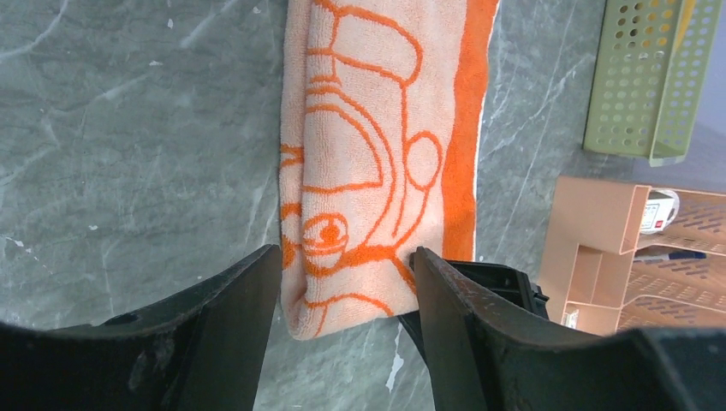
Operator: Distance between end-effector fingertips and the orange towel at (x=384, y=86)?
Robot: about 137 mm
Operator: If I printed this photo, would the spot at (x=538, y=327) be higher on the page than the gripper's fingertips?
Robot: no
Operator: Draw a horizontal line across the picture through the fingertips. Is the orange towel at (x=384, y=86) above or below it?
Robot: above
